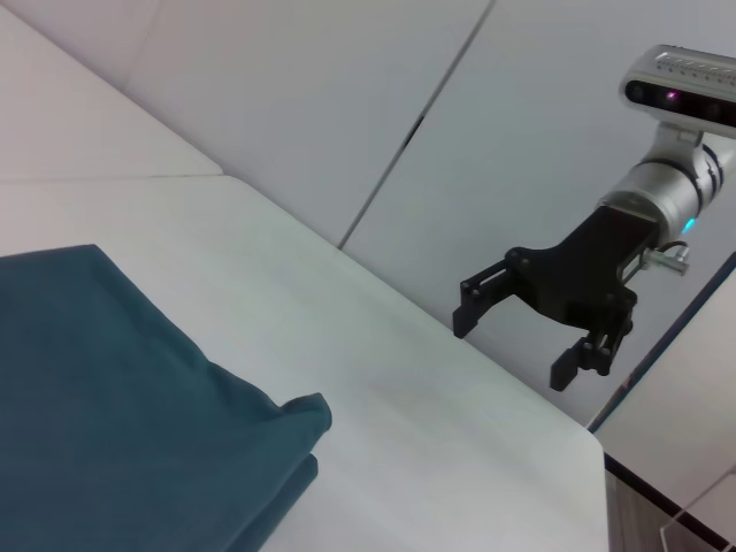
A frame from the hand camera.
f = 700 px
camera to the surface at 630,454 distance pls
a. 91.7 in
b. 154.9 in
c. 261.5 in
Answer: a. 91.7 in
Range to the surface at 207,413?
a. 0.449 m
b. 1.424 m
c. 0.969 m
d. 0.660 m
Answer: a. 0.449 m
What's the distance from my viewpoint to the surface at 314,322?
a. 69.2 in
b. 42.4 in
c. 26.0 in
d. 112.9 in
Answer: c. 26.0 in
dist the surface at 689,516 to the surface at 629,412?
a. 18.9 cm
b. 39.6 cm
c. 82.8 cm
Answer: b. 39.6 cm
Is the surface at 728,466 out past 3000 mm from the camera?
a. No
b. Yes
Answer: a. No
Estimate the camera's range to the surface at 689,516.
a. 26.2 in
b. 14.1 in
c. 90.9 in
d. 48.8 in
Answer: c. 90.9 in
